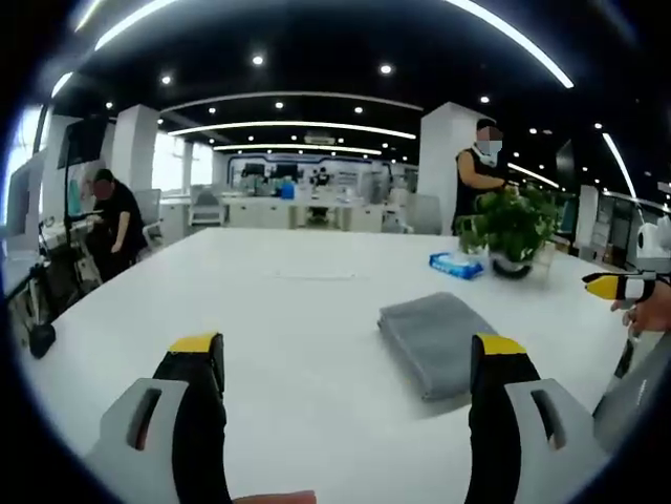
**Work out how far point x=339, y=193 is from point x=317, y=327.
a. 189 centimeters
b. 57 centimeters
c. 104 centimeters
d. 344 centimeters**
d

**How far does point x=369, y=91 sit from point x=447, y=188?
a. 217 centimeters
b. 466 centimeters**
a

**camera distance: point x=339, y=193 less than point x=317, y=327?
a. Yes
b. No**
b

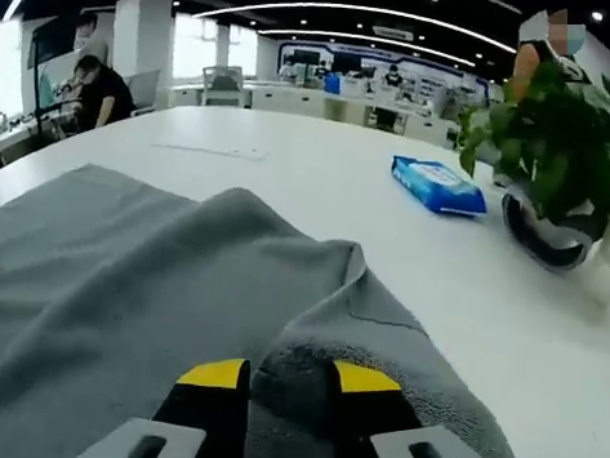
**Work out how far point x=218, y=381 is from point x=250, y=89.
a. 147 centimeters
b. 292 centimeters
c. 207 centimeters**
b

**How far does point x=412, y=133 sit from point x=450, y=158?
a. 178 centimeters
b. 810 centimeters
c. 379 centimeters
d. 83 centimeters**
a

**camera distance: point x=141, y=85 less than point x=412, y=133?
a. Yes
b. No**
a

